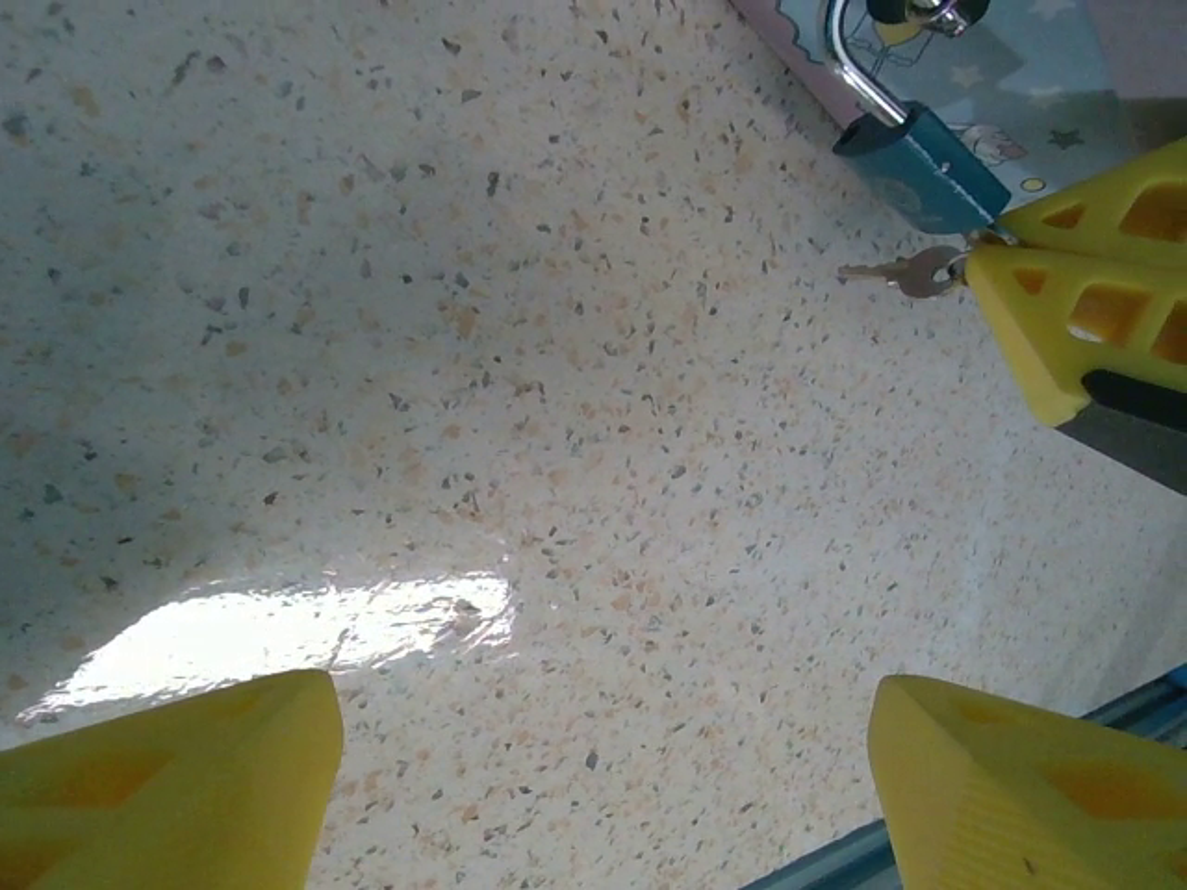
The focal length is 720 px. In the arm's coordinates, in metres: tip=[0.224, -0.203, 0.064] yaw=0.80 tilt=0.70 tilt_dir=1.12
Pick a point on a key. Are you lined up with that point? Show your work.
Key: pixel (930, 273)
Where the gripper would land if lowered vertically: (423, 567)
Gap right in the picture ≈ 0.103 m
Gap up in the picture ≈ 0.052 m
Picture right, in the arm's axes = (cos(yaw), sin(yaw)) = (cos(0.80), sin(0.80)) = (0.697, 0.717)
Picture up, in the arm's axes = (-sin(yaw), cos(yaw)) = (-0.717, 0.697)
Move = gap right × picture right + gap up × picture up = 0.103 × (0.697, 0.717) + 0.052 × (-0.717, 0.697) = (0.035, 0.110) m
Target = tip + move = (0.224, -0.203) + (0.035, 0.110) = (0.259, -0.093) m
Distance to move = √(0.035² + 0.110²) = 0.115 m
Lined up (within 0.02 m)? 0.115 ≥ 0.02, so no
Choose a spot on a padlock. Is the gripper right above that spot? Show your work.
Padlock: pixel (917, 165)
Where the gripper would land if lowered vertically: (423, 567)
Gap right in the picture ≈ 0.077 m
Gap up in the picture ≈ 0.071 m
Picture right, in the arm's axes = (cos(yaw), sin(yaw)) = (cos(0.80), sin(0.80)) = (0.697, 0.717)
Picture up, in the arm's axes = (-sin(yaw), cos(yaw)) = (-0.717, 0.697)
Move = gap right × picture right + gap up × picture up = 0.077 × (0.697, 0.717) + 0.071 × (-0.717, 0.697) = (0.003, 0.105) m
Target = tip + move = (0.224, -0.203) + (0.003, 0.105) = (0.227, -0.098) m
Distance to move = √(0.003² + 0.105²) = 0.105 m
Lined up (within 0.02 m)? 0.105 ≥ 0.02, so no
